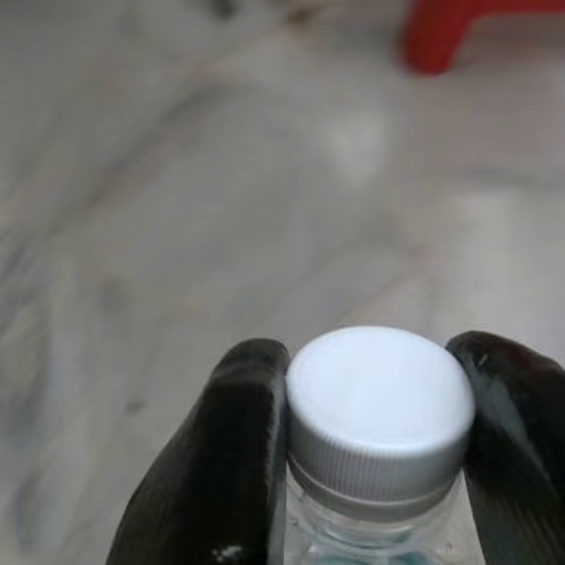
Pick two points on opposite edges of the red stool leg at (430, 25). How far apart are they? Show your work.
Physical span: about 8.1 cm
Edges: (410, 19), (463, 36)
Span in pixels = sqrt((463 - 410)^2 + (36 - 19)^2) = 56 px
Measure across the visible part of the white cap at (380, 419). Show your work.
Physical span: about 3.0 cm
Edges: (380, 327), (380, 519)
Span in pixels = 519 - 327 = 192 px
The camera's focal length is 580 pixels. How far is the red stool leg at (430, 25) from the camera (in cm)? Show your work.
Depth = focal length * physical span / span in pixels = 580 * 8.1 / 56 = 83.9 cm
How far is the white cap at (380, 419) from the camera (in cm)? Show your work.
Depth = focal length * physical span / span in pixels = 580 * 3.0 / 192 = 9.1 cm
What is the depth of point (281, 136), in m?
0.846
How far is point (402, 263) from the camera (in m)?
0.819
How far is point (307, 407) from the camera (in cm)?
8.1
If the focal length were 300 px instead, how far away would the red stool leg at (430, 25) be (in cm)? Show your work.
Depth = focal length * physical span / span in pixels = 300 * 8.1 / 56 = 43.4 cm
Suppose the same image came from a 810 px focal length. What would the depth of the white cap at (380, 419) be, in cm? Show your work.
Depth = focal length * physical span / span in pixels = 810 * 3.0 / 192 = 12.7 cm
